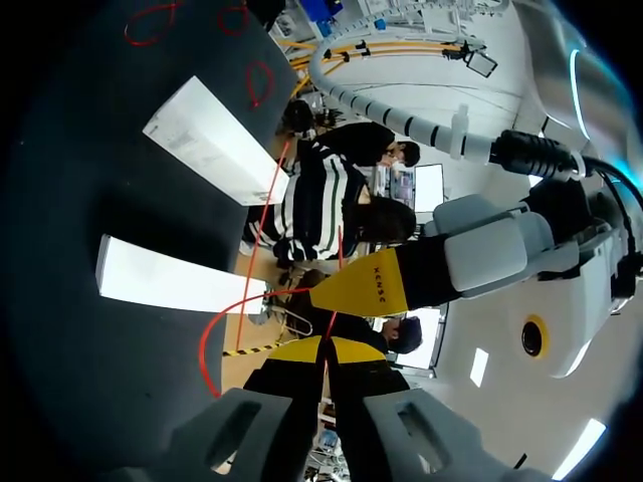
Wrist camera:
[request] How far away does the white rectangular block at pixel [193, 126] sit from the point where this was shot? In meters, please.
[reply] ~0.198 m
